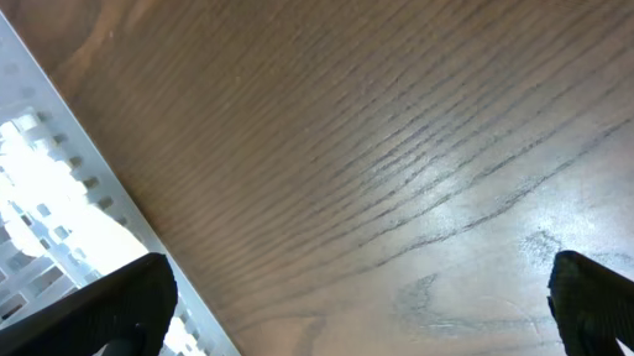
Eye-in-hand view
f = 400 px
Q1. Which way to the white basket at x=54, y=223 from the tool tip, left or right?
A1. Left.

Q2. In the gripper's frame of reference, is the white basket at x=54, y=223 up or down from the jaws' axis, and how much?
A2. Down: 4.8 cm.

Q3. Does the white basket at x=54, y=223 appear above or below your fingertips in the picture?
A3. Above.

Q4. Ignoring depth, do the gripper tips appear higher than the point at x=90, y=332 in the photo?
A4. Yes.

